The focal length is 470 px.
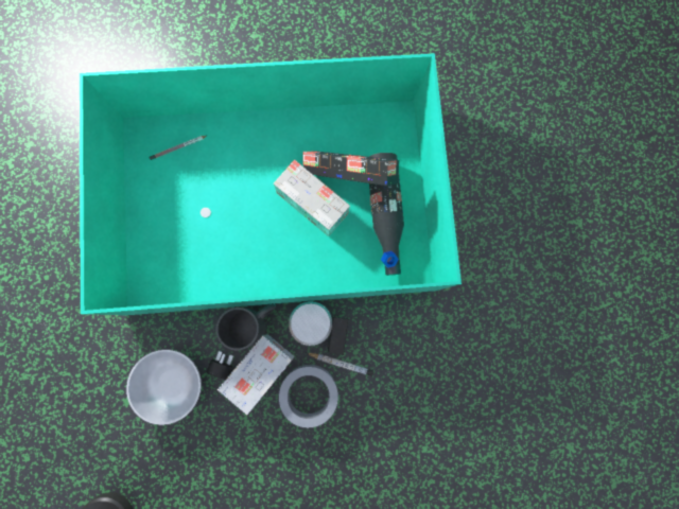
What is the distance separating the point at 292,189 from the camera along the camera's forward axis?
87.5cm

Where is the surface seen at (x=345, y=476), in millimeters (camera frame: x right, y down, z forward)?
(11, 412, 880)

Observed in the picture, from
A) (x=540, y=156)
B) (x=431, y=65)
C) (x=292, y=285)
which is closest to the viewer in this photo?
(x=431, y=65)

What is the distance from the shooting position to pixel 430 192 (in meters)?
0.90

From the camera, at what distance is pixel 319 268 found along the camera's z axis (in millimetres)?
928

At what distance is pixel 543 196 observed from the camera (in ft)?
3.18

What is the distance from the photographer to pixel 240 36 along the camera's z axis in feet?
3.26

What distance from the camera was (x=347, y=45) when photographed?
3.279 ft

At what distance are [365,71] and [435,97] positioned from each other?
13.6 cm

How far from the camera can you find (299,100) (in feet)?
3.09

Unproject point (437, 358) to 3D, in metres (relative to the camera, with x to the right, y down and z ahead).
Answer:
(0.189, 0.202, 0.916)

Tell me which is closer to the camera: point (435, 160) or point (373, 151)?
point (435, 160)

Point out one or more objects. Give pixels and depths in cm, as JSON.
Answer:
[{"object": "bowl", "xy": [163, 387], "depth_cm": 88.5}, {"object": "bottle", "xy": [387, 215], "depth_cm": 88.7}, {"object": "mug", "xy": [242, 327], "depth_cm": 90.6}, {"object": "box", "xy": [352, 168], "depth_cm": 84.9}]

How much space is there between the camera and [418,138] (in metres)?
0.96

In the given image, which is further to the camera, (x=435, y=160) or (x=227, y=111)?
(x=227, y=111)

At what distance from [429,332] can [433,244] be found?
17.2 cm

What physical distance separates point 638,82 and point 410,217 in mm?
581

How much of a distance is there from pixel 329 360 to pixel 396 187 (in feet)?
1.15
